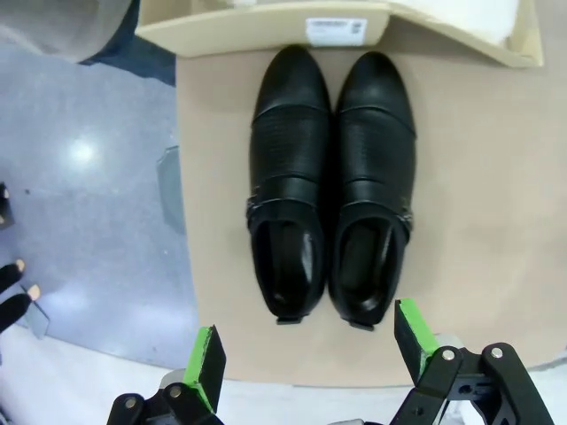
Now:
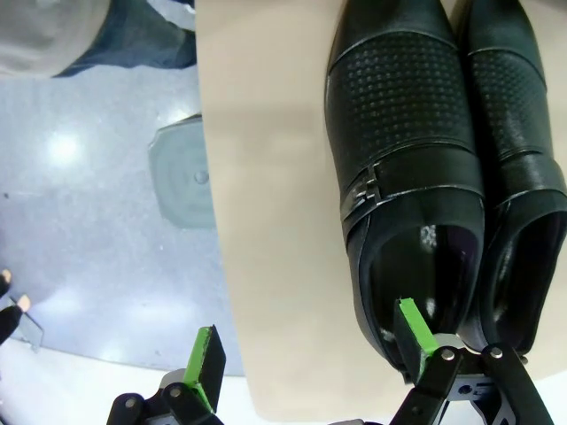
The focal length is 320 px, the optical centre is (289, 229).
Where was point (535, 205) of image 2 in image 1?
[352, 213]
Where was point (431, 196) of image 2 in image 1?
[277, 204]
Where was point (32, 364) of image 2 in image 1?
[34, 351]
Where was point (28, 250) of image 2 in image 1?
[43, 244]
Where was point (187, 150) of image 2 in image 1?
hidden
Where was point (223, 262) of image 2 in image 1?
[187, 246]
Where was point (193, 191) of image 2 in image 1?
hidden
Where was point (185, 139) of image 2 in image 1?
hidden
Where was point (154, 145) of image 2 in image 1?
[162, 162]
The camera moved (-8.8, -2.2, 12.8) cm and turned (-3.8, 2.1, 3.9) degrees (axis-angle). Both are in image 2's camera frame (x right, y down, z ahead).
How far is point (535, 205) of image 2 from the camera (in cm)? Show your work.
Same point in image 1: (352, 213)
Lens distortion: too large to triangulate
Depth by eye ≈ 13.6 cm
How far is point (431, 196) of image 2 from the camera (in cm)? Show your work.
Same point in image 1: (277, 204)
Lens distortion: too large to triangulate
Depth by eye ≈ 13.8 cm
